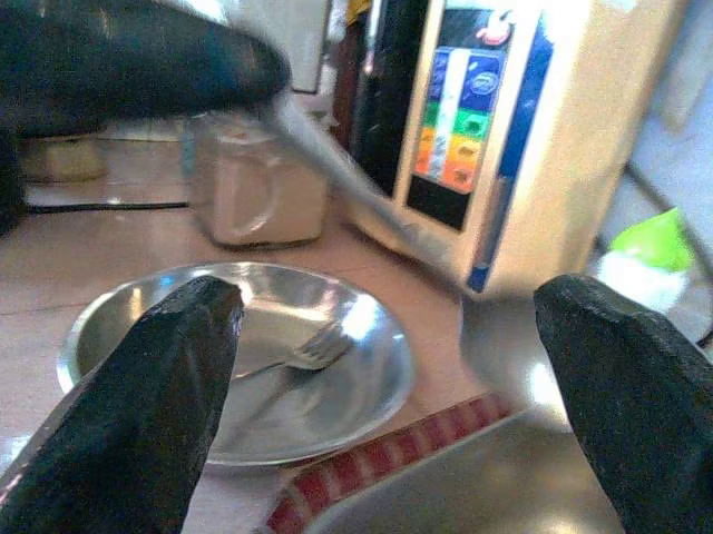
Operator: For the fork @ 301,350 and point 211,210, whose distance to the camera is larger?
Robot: Point 211,210.
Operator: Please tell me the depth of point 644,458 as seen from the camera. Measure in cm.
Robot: 6.7 cm.
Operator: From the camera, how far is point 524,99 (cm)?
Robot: 29.6 cm.
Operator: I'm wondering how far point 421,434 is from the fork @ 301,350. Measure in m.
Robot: 0.090 m.
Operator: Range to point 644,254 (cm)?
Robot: 29.9 cm.
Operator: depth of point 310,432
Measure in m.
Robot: 0.229 m.
